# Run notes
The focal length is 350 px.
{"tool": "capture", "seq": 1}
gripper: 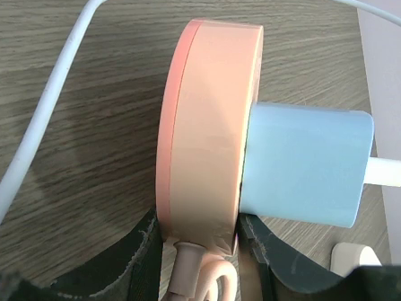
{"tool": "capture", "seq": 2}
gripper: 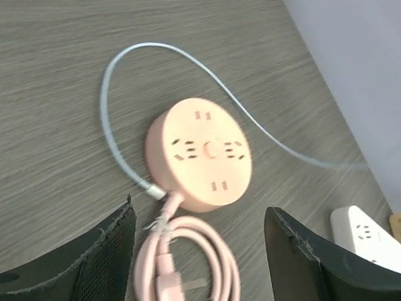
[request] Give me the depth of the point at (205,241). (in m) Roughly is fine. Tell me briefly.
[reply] That's 0.30 metres.
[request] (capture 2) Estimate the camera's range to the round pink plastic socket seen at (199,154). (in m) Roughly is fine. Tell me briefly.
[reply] The depth is 0.30 metres.
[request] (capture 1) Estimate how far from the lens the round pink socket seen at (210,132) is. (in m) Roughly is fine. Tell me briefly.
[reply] Estimated at 0.11 metres.
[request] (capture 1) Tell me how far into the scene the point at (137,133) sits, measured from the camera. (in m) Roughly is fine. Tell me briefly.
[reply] Somewhere near 0.18 metres.
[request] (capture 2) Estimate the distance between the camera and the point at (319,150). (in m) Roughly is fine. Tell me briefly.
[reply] Somewhere near 0.49 metres.
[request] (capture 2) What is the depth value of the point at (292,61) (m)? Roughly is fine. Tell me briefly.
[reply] 0.53 metres from the camera.
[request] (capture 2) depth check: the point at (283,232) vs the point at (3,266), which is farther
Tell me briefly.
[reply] I think the point at (3,266).
